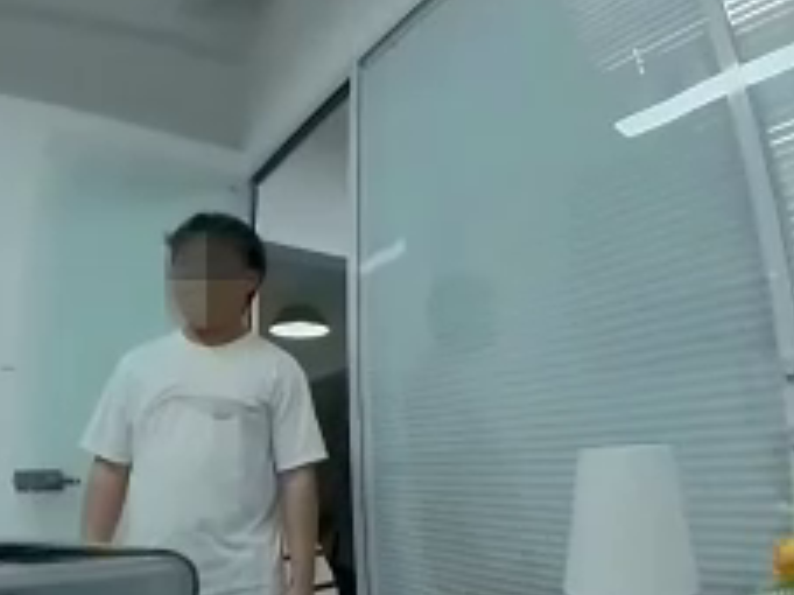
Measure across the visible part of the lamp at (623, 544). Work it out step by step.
True size: about 13.3 cm
Edge pixels: (571, 544), (690, 544)
Size in the image = 690 - 571 = 119 px
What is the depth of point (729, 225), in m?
0.765
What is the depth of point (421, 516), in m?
1.241
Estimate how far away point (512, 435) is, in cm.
105.2
